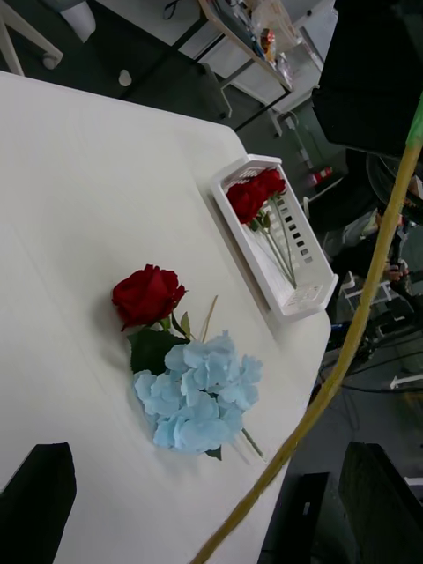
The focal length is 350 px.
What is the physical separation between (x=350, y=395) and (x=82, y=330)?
341.0 cm

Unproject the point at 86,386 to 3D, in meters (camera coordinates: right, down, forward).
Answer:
(-0.128, 0.109, 0.358)

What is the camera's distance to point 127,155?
570 mm

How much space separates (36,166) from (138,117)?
0.974 ft

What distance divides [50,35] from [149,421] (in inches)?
79.49

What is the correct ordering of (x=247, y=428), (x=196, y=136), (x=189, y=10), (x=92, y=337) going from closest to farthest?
(x=92, y=337)
(x=247, y=428)
(x=196, y=136)
(x=189, y=10)

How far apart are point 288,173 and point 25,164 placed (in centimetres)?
456.3

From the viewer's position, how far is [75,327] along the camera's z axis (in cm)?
37.4

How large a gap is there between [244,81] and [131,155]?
390.3 centimetres

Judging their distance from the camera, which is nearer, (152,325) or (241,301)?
(152,325)

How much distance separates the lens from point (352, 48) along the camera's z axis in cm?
12.4

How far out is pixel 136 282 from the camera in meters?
0.404

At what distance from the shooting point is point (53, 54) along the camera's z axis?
152.5 cm

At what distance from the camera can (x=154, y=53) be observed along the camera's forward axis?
260.0cm

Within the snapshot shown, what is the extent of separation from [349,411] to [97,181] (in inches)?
127.32

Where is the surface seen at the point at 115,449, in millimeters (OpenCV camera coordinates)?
(-97, 175, 357)

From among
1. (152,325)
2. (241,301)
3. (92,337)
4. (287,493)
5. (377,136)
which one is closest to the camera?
(377,136)

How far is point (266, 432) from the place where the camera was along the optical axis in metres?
0.593

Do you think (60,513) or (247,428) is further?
(247,428)

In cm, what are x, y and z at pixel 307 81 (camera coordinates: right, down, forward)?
(127.2, -262.5, 447.1)

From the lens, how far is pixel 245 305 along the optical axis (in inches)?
27.73

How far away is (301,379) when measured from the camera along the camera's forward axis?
2.581 feet

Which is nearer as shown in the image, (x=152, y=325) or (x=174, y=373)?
(x=174, y=373)
